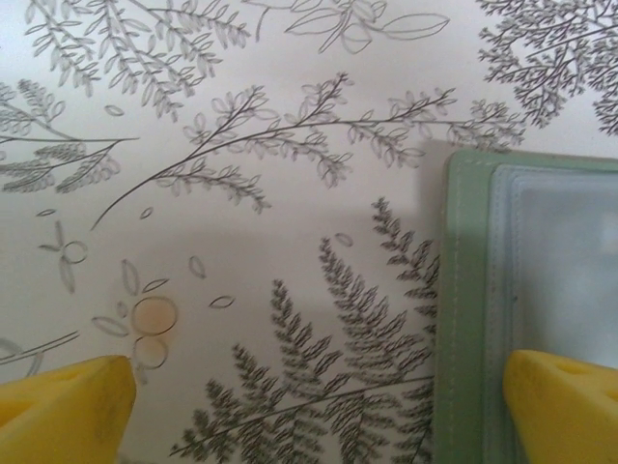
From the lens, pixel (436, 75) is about 4.5 inches away.
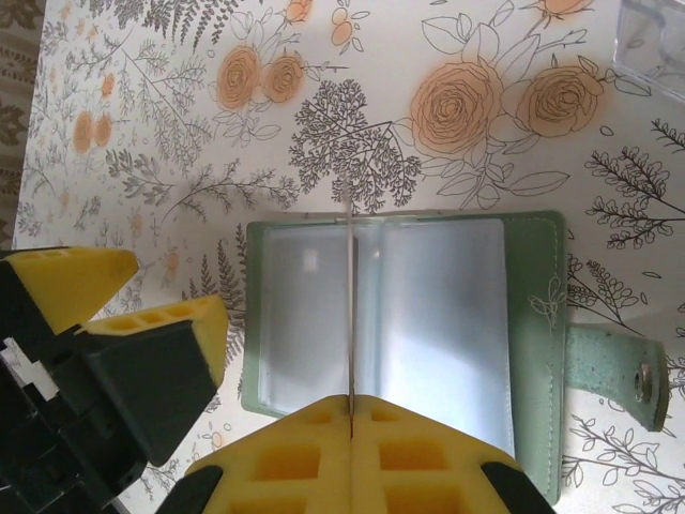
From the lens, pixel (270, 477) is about 2.8 inches away.
